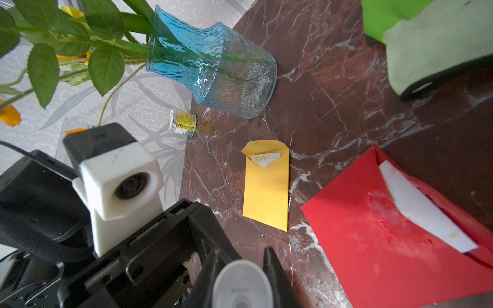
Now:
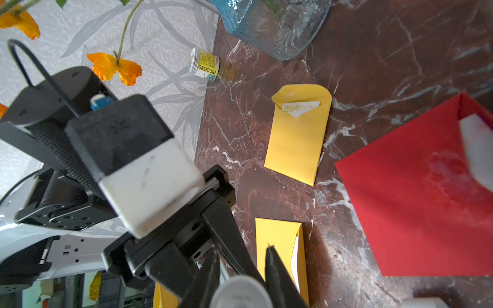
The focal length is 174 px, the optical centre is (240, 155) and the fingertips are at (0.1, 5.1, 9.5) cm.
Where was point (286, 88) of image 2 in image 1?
[252, 143]
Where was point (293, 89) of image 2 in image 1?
[258, 144]
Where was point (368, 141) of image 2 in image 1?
[322, 185]
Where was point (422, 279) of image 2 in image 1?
out of view
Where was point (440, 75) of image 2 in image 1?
[359, 130]
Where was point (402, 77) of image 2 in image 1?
[335, 132]
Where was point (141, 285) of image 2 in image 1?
out of view
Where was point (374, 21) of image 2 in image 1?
[308, 90]
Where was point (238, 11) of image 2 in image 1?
[203, 88]
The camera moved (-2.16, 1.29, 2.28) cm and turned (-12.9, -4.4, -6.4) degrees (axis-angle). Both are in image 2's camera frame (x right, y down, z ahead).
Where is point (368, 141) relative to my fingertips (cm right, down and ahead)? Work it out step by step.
Match in image 1: (322, 185)
Lens distortion: small
Corrected for the turn = (322, 185) rotated by (12.9, 4.4, 6.4) degrees = (335, 156)
Shift in x = 335 − 368 = -33 px
Pixels from centre = 335 − 240 = 95 px
Depth = (focal length × move right − pixels from centre × move ahead) ÷ shift = (174 × (-2.16) − 95 × 2.28) ÷ (-33) = (-375.84 − 216.6) ÷ (-33) = -592.44 ÷ (-33) = 18.0 cm
Right of the camera ≈ 13.3 cm
Down from the camera ≈ -1.3 cm
Offset = (right, down, depth) − fingertips = (13.3, -1.3, 18.0) − (0.1, 5.1, 9.5) = (13.2, -6.4, 8.5) cm
Between the fingers? no
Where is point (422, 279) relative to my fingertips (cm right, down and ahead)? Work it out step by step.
Match in image 1: out of view, so can't triangulate
Depth ≈ 14.0 cm
Right of the camera ≈ 14.7 cm
Down from the camera ≈ 9.4 cm
Offset = (right, down, depth) − fingertips = (14.7, 9.4, 14.0) − (0.1, 5.1, 9.5) = (14.6, 4.3, 4.5) cm
Between the fingers? no
